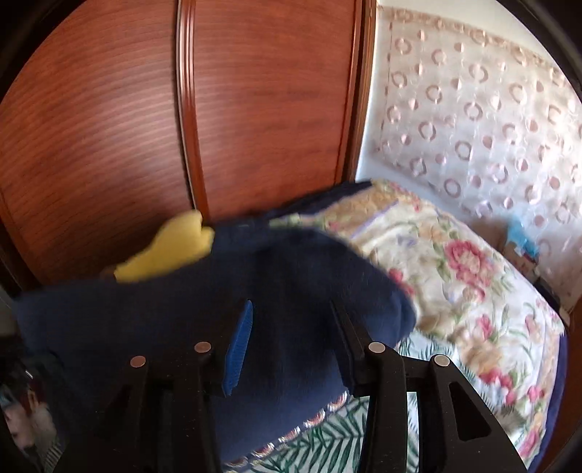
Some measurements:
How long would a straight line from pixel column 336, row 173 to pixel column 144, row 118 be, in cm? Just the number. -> 95
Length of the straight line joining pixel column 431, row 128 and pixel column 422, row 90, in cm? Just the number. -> 31
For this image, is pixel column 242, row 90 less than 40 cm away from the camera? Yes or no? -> No
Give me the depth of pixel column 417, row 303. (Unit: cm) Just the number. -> 65
